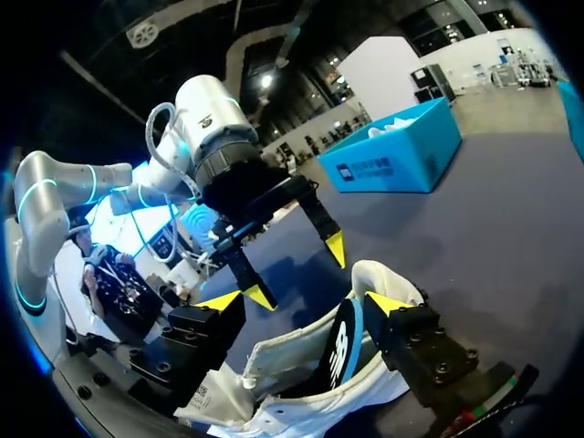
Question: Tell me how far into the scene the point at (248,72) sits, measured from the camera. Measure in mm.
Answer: Approx. 4822 millimetres

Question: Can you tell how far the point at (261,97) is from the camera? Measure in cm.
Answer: Approx. 612.7 centimetres

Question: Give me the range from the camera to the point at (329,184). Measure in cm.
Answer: Approx. 80.7 centimetres

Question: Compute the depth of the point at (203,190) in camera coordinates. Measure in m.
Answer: Approx. 0.142 metres

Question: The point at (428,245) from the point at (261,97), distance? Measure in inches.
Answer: Approx. 311.6 inches

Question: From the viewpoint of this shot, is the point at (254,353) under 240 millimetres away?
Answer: Yep

